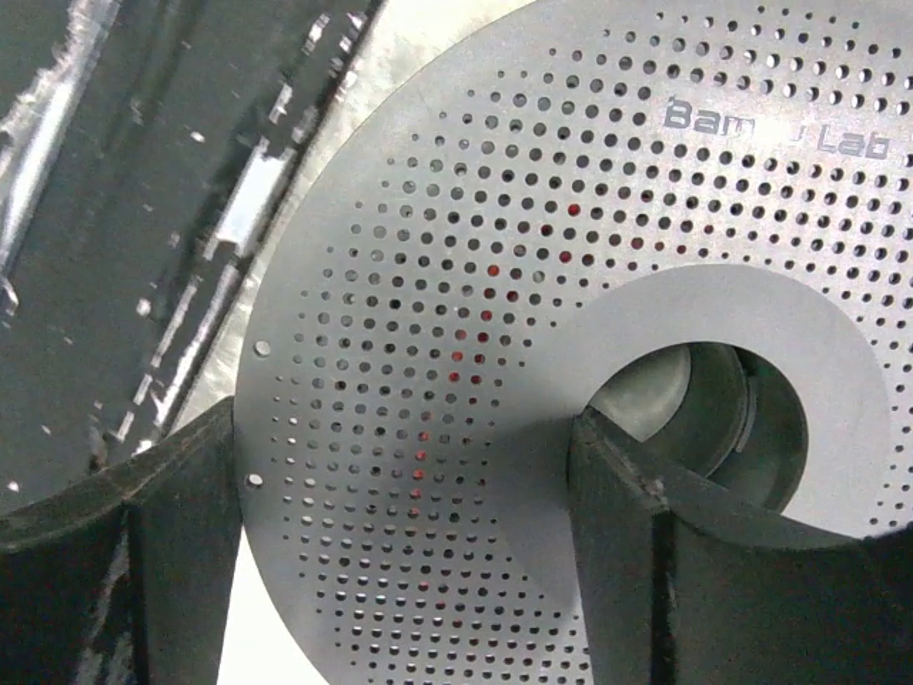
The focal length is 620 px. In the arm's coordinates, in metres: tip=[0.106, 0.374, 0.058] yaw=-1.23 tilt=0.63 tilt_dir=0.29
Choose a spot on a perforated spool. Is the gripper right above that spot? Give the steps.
Perforated spool: pixel (442, 274)
Where the gripper would land: (415, 417)
Error right in the picture ≈ 0.006 m
Error up in the picture ≈ 0.037 m
Picture right, in the arm's axes = (cos(yaw), sin(yaw)) = (cos(-1.23), sin(-1.23)) = (0.334, -0.942)
Picture up, in the arm's axes = (-sin(yaw), cos(yaw)) = (0.942, 0.334)
Move = error right × picture right + error up × picture up = 0.006 × (0.334, -0.942) + 0.037 × (0.942, 0.334) = (0.037, 0.007) m
Target = tip + move = (0.106, 0.374) + (0.037, 0.007) = (0.143, 0.381) m
Distance to move = √(0.037² + 0.007²) = 0.038 m
Lined up (within 0.02 m)? 0.038 ≥ 0.02, so no
